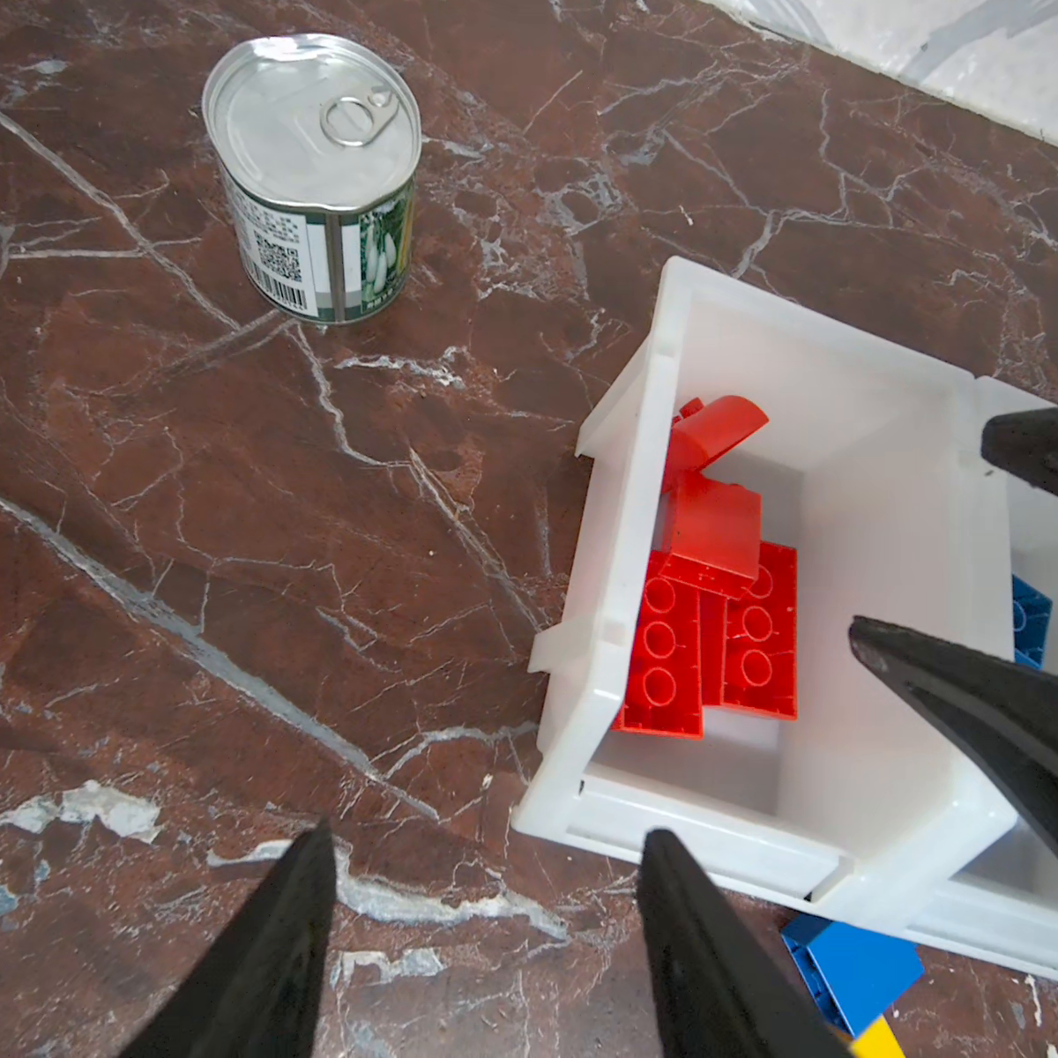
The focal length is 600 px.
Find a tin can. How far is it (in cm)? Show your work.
Location: (309, 112)
Endpoints: (229, 200), (420, 148)
Size in the image = √((420 − 229)² + (200 − 148)²) = 198 px
True size ≈ 7.0 cm
Depth = focal length × true size ÷ size in the image = 600 × 7.0 ÷ 198 = 21.2 cm
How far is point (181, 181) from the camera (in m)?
0.264
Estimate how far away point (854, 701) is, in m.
0.214
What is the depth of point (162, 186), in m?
0.261
